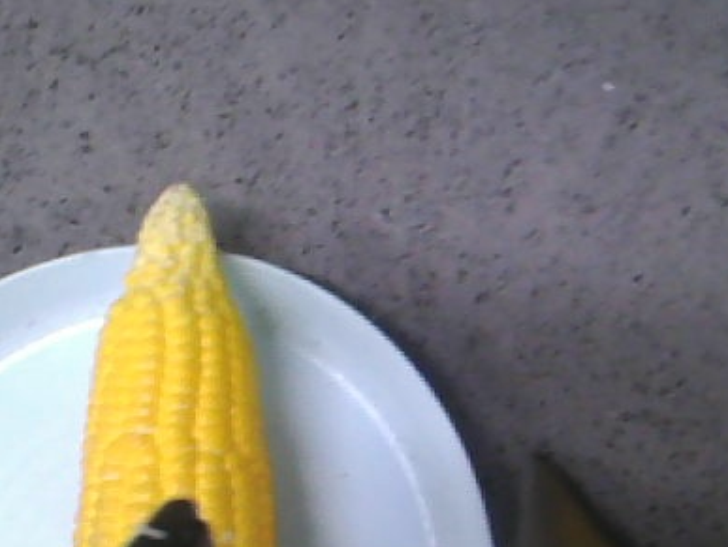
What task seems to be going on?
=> The gripper seems to be picking up or placing an ear of corn on a plate.
Depth estimate for the corn at (181, 425), please.
=> about 210 mm
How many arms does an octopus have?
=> An octopus has eight arms.
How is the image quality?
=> The image is somewhat soft and grainy.
Length of the straight line joining the corn at (181, 425) and the plate at (379, 497)?
=> about 61 mm
The plate at (379, 497) or the spot at (25, 237), which one's closer?
=> the plate at (379, 497)
Would the spot at (394, 126) be more than 400 mm from the camera in this shot?
=> nope
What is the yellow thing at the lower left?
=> It is an ear of corn.
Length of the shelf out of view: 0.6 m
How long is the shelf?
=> 0.6 m
